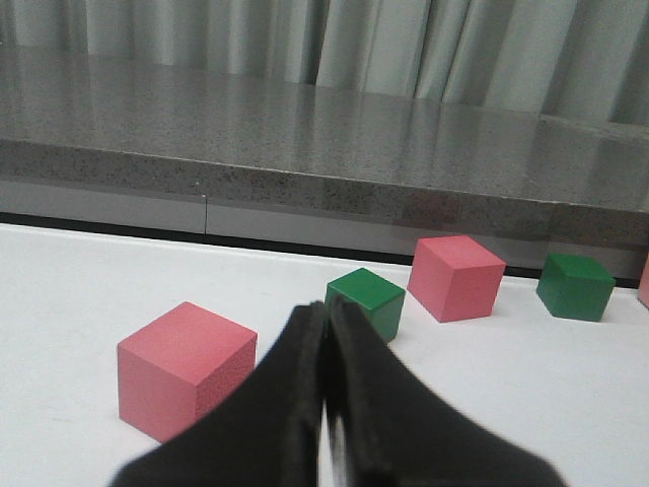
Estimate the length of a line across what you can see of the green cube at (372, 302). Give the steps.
Actual size ≈ 6.3 cm
Edges: (333, 280), (398, 317)
Size in the image = sqrt((398 - 333)^2 + (317 - 280)^2) = 75 px
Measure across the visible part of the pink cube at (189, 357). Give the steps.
Actual size ≈ 8.8 cm
Edges: (120, 409), (236, 324)
Size in the image = sqrt((236 - 120)^2 + (409 - 324)^2) = 144 px
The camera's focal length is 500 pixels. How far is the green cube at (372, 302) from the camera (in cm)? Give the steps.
Depth = focal length * actual size / size in the image = 500 * 6.3 / 75 = 42.0 cm
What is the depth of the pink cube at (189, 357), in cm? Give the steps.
Depth = focal length * actual size / size in the image = 500 * 8.8 / 144 = 30.6 cm
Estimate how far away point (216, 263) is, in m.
0.52
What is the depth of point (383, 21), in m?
1.06
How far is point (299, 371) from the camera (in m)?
0.08
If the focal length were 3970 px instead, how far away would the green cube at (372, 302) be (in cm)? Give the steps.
Depth = focal length * actual size / size in the image = 3970 * 6.3 / 75 = 333.5 cm
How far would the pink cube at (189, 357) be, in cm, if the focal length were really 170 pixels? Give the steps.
Depth = focal length * actual size / size in the image = 170 * 8.8 / 144 = 10.4 cm
